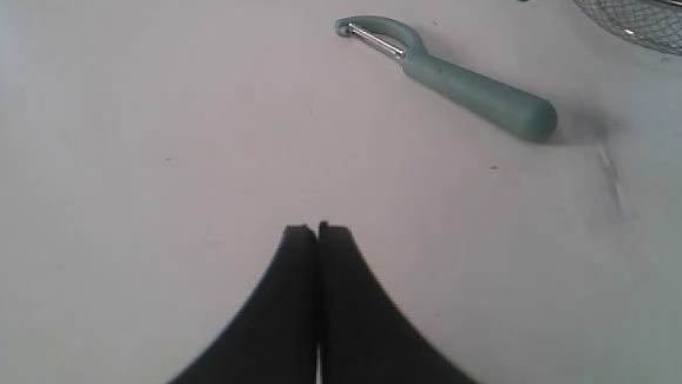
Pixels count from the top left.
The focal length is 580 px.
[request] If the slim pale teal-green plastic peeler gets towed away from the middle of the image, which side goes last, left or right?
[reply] left
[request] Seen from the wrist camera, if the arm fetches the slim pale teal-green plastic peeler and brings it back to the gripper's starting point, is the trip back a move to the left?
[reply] yes
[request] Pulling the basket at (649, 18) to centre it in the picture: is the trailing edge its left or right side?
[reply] right
